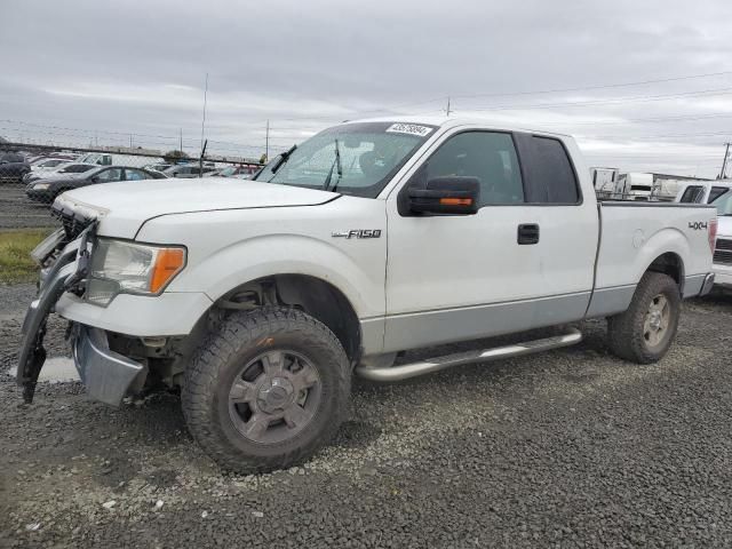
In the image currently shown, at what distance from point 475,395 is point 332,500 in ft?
5.70

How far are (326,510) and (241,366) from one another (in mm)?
791

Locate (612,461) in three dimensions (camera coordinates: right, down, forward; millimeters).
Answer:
(1405, 1066, 3396)

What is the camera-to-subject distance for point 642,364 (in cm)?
523

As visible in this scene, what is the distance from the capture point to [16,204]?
55.3 ft

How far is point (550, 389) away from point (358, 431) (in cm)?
172

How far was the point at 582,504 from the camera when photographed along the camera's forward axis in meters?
2.93

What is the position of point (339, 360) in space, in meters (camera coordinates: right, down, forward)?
(-0.14, 0.46, 3.18)

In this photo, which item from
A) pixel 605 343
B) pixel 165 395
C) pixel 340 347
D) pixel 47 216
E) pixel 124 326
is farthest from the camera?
pixel 47 216

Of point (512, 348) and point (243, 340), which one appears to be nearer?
point (243, 340)

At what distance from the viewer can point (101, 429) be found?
346 cm

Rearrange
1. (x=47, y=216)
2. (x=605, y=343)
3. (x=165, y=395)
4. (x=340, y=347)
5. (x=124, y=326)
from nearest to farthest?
(x=124, y=326), (x=340, y=347), (x=165, y=395), (x=605, y=343), (x=47, y=216)

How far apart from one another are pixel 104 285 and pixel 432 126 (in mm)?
2154

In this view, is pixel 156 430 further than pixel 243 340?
Yes

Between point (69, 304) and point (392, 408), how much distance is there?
209 centimetres

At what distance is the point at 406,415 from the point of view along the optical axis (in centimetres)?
389

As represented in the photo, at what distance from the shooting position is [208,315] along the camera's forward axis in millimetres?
3059

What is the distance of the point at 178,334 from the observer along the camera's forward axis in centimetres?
274

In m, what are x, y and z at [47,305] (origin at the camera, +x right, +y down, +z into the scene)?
(-1.52, 0.15, 2.84)

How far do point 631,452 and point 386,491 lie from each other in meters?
1.57

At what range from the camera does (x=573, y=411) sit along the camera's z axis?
411 centimetres

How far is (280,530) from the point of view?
103 inches

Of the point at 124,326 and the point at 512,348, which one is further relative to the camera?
the point at 512,348
